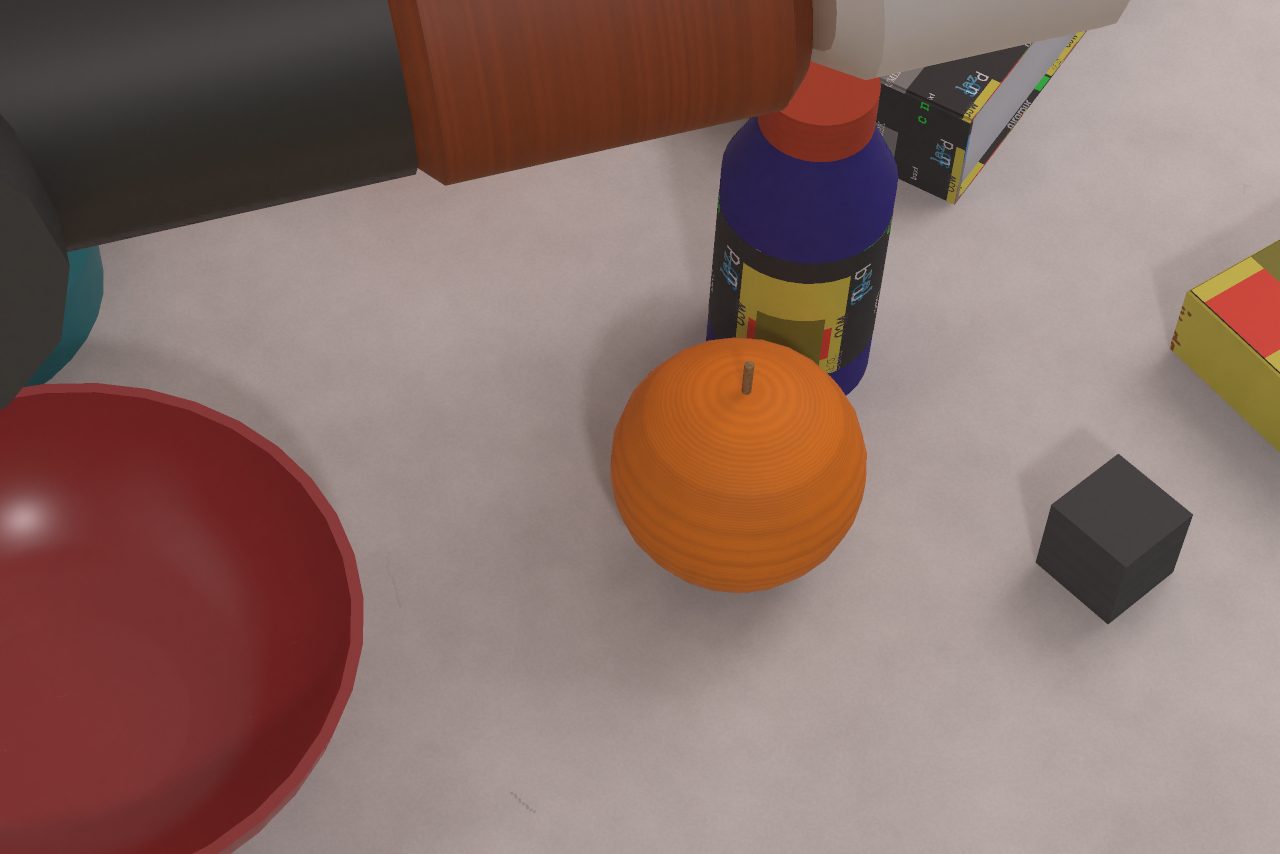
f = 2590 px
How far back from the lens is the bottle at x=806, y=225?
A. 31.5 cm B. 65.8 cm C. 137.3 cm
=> B
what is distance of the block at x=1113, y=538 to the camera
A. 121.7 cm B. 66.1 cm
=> B
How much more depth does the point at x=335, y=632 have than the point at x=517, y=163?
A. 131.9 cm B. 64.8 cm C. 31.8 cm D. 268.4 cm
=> C
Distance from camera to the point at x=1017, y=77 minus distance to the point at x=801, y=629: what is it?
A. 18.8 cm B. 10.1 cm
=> B
